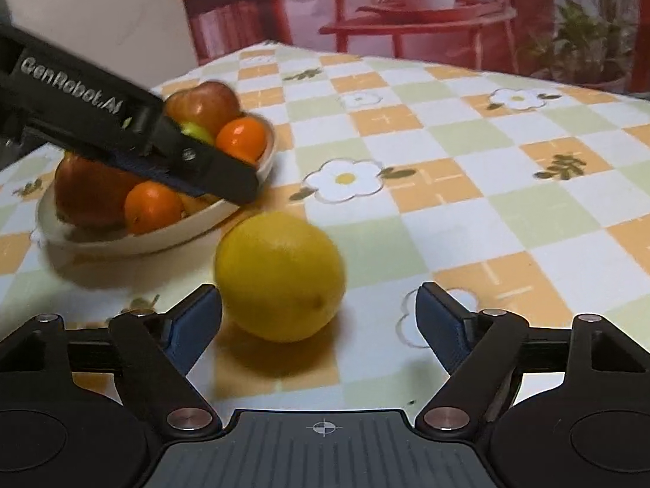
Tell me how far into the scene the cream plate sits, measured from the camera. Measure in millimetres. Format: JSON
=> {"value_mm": 240}
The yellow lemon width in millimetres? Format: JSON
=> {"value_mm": 57}
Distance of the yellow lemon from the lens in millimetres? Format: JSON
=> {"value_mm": 166}
